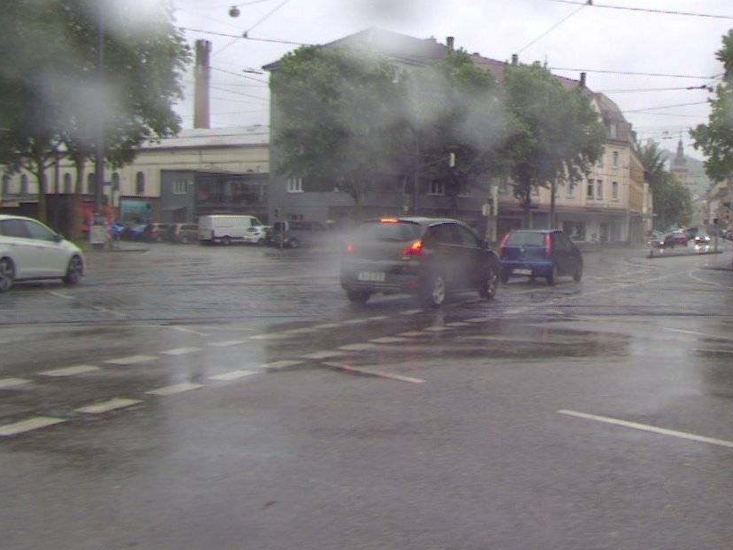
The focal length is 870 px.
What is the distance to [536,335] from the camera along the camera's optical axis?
22095 mm

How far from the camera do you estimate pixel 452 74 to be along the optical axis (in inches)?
2491

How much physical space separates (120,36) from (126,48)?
3.02ft

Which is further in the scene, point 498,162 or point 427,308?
point 498,162

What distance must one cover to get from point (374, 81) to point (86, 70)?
22.3 meters

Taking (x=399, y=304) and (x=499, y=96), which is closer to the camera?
(x=399, y=304)

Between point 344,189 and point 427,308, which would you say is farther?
point 344,189

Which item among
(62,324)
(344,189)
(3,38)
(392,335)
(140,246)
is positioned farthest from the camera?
(344,189)

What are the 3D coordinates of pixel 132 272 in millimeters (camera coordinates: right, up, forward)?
(-11992, 153, 48357)

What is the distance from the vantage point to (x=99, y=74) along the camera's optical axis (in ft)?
192

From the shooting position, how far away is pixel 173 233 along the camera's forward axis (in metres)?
74.3

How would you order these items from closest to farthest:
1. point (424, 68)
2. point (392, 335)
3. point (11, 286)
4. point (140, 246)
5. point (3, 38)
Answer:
1. point (392, 335)
2. point (11, 286)
3. point (140, 246)
4. point (3, 38)
5. point (424, 68)

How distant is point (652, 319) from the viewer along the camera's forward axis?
42.2 feet

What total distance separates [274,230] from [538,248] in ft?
146

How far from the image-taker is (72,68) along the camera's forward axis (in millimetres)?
59258

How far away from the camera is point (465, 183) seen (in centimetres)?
6571

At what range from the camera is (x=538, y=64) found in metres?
71.6

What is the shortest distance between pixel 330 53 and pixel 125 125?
59.4 feet

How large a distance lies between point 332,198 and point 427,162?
9548 millimetres

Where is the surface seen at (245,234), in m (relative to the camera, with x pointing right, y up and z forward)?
(-8.99, 2.97, 69.22)

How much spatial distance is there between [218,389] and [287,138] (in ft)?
164

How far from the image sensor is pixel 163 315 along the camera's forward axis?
510 inches

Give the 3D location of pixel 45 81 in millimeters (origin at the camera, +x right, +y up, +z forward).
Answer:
(-20212, 12008, 59619)
